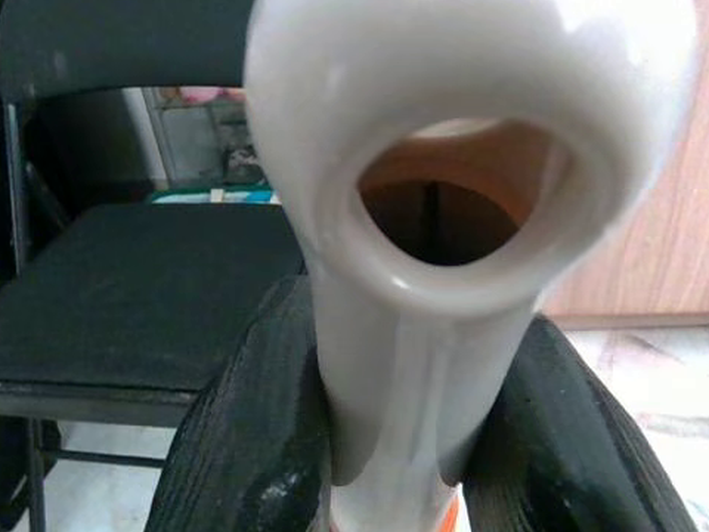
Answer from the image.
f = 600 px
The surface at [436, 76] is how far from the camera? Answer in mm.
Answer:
52 mm
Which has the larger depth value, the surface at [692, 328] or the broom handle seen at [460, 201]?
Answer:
the surface at [692, 328]
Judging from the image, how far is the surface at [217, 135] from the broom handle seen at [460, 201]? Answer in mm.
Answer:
1387 mm
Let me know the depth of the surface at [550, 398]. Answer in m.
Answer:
0.066 m
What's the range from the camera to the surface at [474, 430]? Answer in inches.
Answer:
2.8 in
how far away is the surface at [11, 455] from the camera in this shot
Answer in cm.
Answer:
92.5 cm
